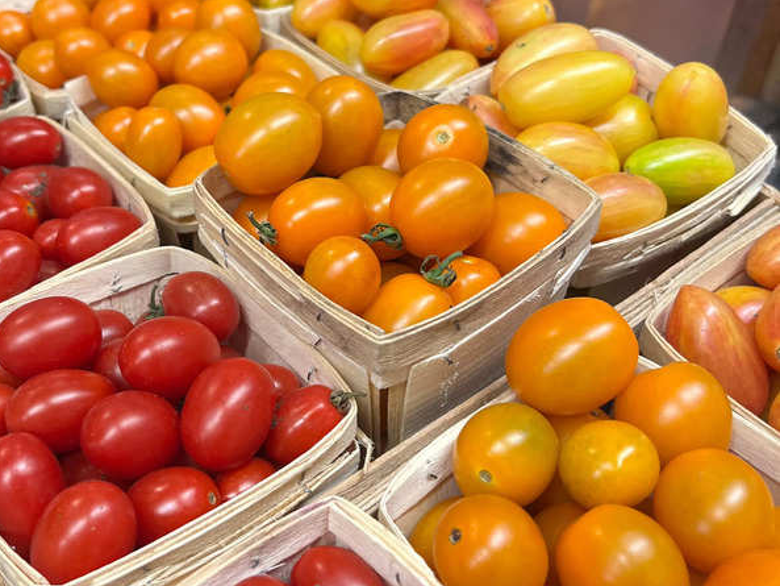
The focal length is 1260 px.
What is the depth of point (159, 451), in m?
0.392
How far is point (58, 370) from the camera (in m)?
0.409
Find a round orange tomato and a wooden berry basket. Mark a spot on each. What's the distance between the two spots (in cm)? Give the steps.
Round orange tomato: at (571, 356), depth ~ 37.9 cm
Wooden berry basket: at (436, 341), depth ~ 40.4 cm
Offset across the image ~ 3.9 cm
Depth offset = 40.4 - 37.9 = 2.5 cm
Total distance = sqrt(offset across the image**2 + depth offset**2) = sqrt(3.9**2 + 2.5**2) = 4.6 cm
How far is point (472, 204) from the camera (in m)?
0.419
